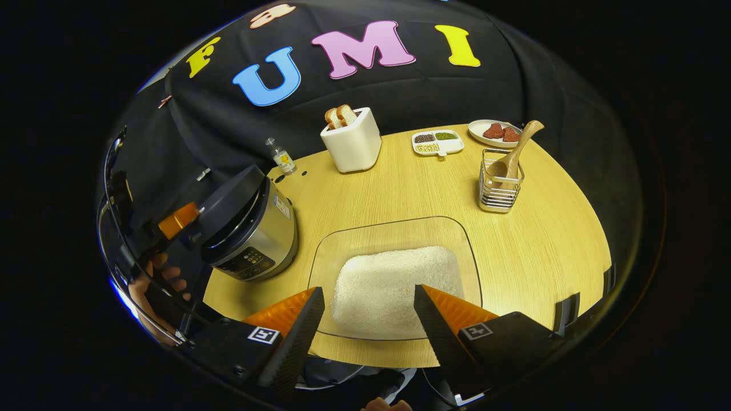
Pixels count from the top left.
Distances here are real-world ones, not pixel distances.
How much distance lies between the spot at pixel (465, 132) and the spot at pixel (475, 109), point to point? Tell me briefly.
Around 27.8 cm, point to point.
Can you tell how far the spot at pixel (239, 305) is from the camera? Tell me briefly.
Around 32.7 cm.
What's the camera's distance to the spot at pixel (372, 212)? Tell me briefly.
The depth is 41.9 cm.
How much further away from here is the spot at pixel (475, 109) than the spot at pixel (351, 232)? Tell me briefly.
It's 22.8 cm farther away.
